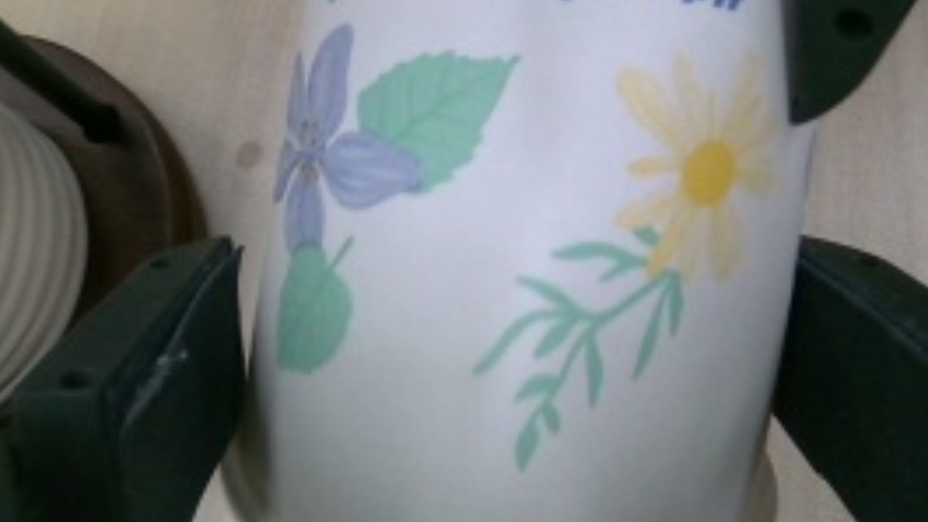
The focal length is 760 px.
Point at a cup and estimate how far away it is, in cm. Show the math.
Pixel: (499, 481)
Edges: (274, 196), (793, 249)
Apparent span = √((793 − 274)² + (249 − 196)²) = 522 px
Actual span ≈ 4.6 cm
Distance from the camera = focal length × actual span / apparent span = 760 × 4.6 / 522 = 6.7 cm
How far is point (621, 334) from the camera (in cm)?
6.0
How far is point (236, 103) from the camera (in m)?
0.175
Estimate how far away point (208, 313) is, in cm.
7.8
